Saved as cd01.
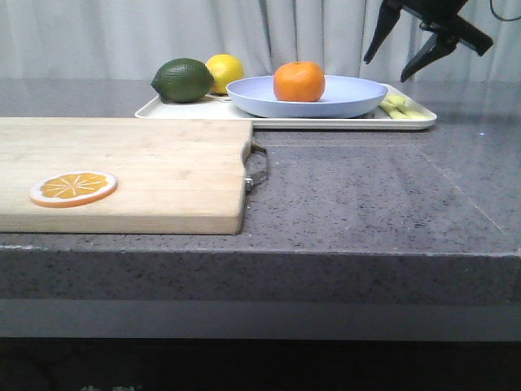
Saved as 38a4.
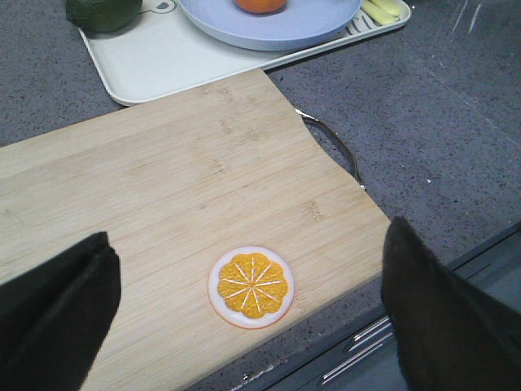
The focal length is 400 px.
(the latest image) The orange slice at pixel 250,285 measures 5.8cm across.
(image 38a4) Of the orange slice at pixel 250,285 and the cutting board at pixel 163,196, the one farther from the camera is the cutting board.
